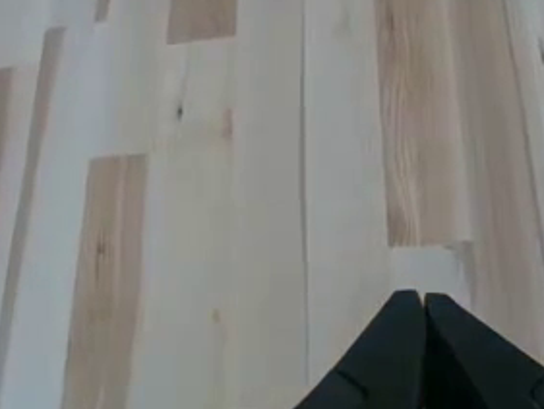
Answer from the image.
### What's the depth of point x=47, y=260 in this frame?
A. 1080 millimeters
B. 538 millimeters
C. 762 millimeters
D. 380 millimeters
D. 380 millimeters

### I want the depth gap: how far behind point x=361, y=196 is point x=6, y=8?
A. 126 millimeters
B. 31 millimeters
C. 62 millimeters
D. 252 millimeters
A. 126 millimeters

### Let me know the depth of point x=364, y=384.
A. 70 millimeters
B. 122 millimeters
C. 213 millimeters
A. 70 millimeters

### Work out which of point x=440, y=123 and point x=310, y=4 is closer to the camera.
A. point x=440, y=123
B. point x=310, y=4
A. point x=440, y=123

